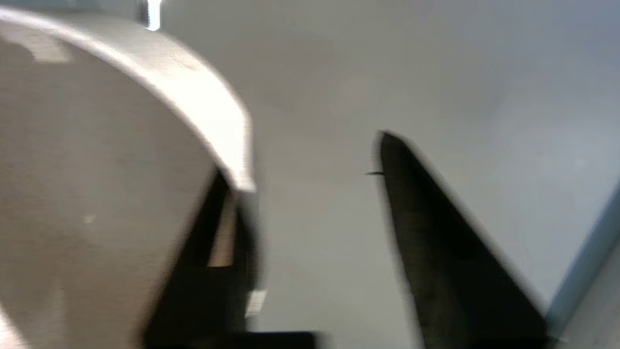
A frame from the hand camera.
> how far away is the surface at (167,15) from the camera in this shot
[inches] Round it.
8 inches
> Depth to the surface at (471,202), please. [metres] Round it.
0.20 metres
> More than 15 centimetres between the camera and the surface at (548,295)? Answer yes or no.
yes
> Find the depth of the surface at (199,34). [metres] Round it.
0.20 metres
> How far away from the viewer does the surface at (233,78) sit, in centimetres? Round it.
20 centimetres
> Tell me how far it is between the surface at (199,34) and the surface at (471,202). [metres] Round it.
0.16 metres
